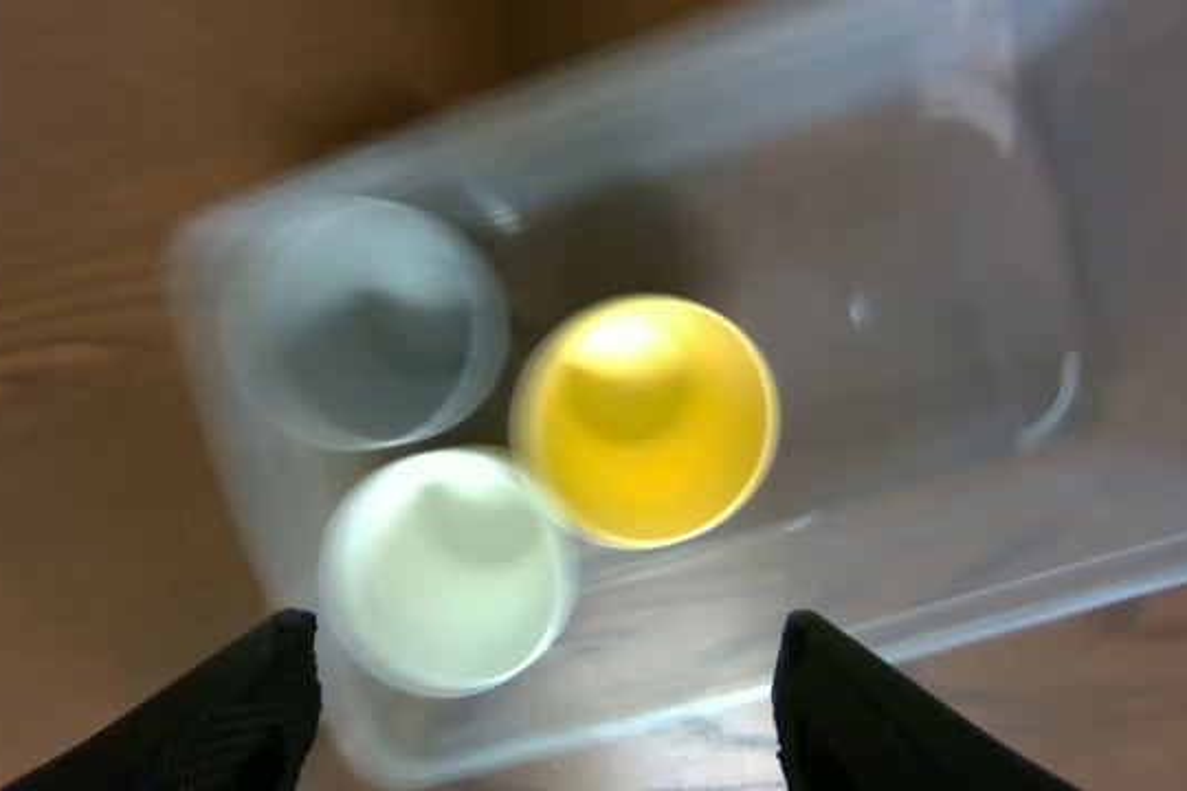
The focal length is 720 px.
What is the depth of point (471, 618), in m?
0.229
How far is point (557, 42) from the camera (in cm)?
29.4
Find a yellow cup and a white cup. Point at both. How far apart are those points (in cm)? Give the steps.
Yellow cup: at (645, 409), depth ≈ 23.5 cm
White cup: at (449, 561), depth ≈ 23.1 cm
Difference in the image plane ≈ 8.0 cm
Depth difference = 23.5 - 23.1 = 0.4 cm
Straight-line distance = √(difference in the image plane² + depth difference²) = √(8.0² + 0.4²) = 8.0 cm
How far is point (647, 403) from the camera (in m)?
0.234
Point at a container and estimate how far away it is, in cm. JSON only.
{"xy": [913, 176], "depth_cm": 29.0}
